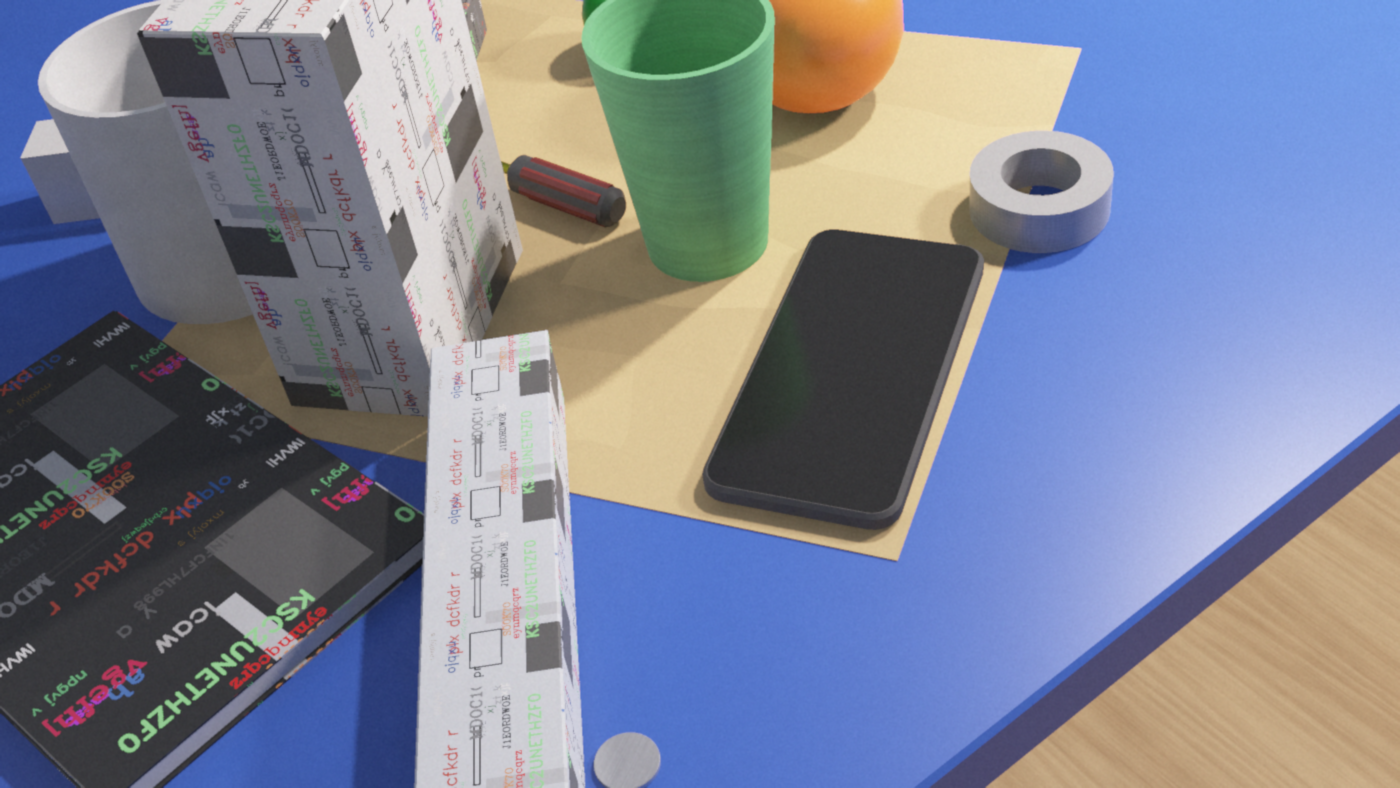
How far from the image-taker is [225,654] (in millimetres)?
510

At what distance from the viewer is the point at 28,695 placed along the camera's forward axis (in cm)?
50.8

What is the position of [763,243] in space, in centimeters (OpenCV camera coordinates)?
(2.6, -6.1, 63.9)

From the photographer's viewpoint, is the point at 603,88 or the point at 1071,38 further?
the point at 1071,38

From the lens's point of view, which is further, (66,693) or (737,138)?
(737,138)

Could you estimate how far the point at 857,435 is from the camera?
21.74 inches

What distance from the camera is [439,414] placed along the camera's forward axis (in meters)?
0.544

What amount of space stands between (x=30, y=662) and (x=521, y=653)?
0.176 meters

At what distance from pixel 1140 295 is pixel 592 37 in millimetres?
230

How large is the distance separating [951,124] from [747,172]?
13.6cm

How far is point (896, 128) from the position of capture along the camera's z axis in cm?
69.6

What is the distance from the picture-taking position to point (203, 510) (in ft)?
1.833

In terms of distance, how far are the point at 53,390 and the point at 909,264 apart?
0.340 meters

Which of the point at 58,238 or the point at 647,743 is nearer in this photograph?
the point at 647,743

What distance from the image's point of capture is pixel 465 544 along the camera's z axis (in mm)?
499

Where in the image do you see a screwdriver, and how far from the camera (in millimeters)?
[566,190], 663 millimeters

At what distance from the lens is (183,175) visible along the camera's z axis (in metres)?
0.602

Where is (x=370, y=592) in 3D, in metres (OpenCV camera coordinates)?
(-0.112, 0.067, 0.531)

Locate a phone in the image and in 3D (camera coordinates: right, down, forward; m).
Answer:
(847,380), at (0.054, -0.005, 0.573)
